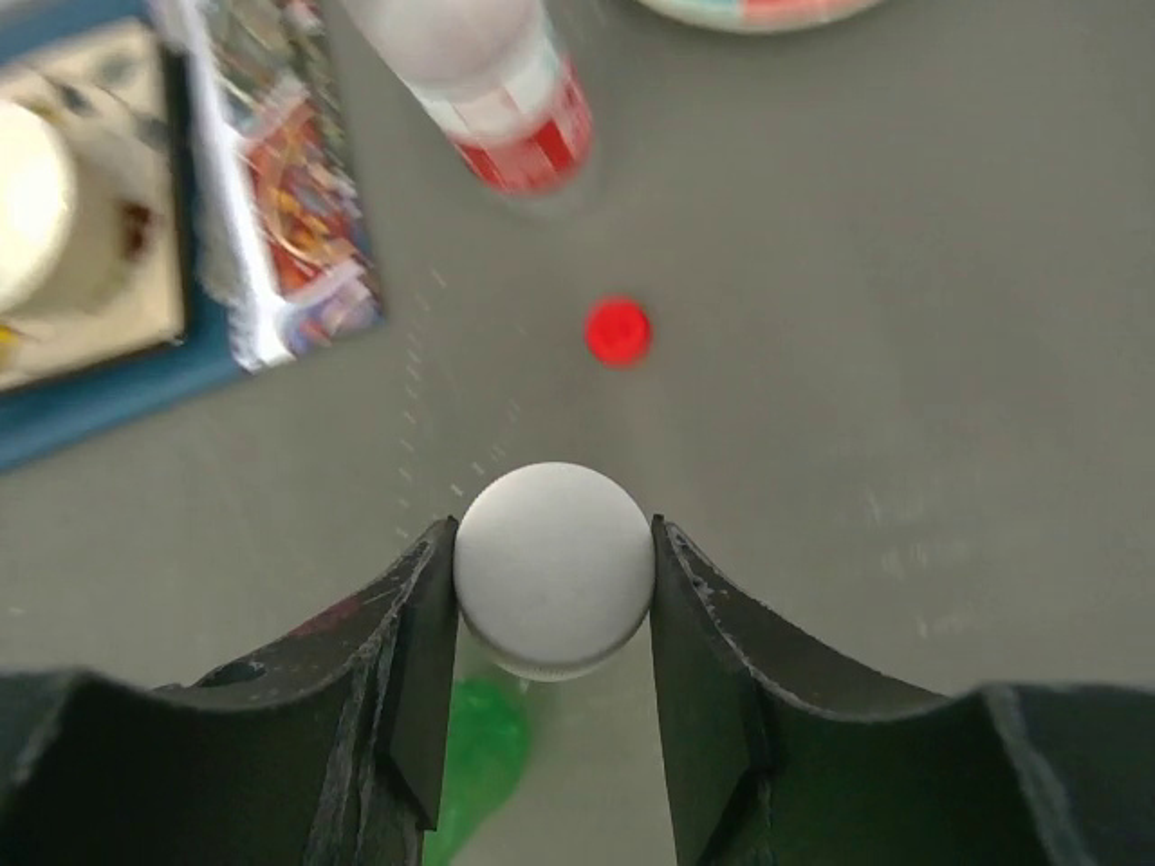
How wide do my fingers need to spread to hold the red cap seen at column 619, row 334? 1.2 in
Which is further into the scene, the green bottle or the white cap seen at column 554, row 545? The green bottle
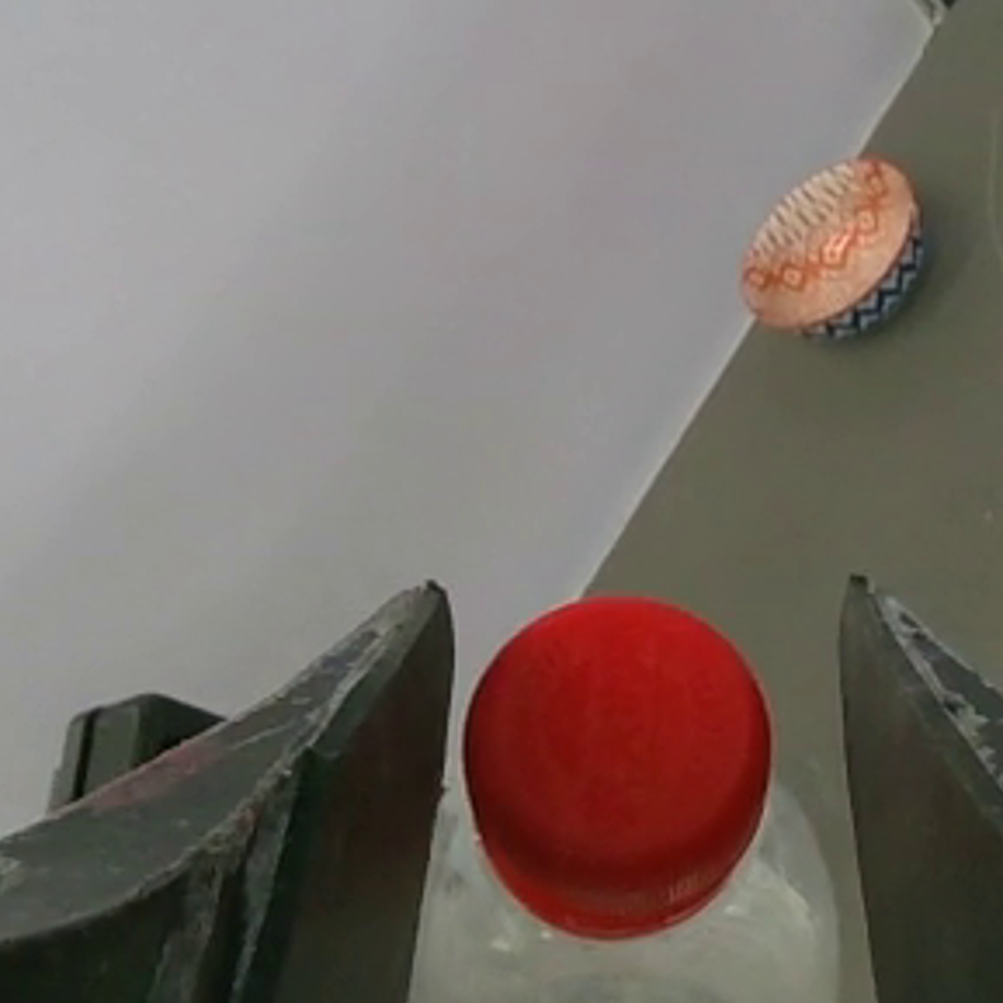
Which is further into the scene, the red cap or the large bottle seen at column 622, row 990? The large bottle
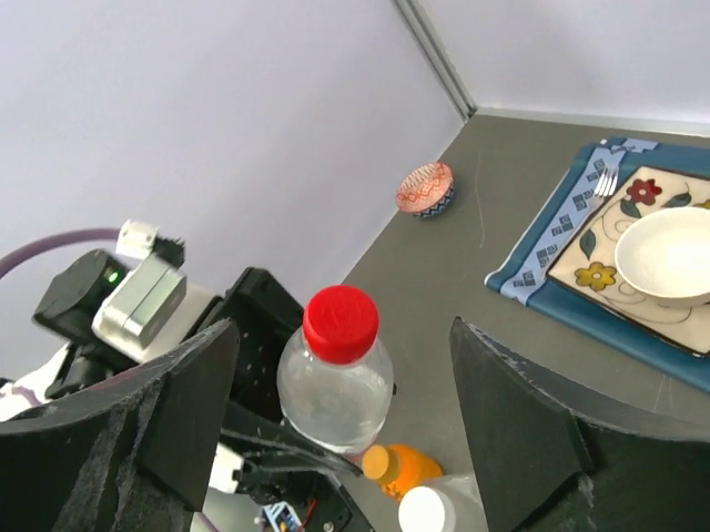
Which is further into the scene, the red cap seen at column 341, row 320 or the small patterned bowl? The small patterned bowl
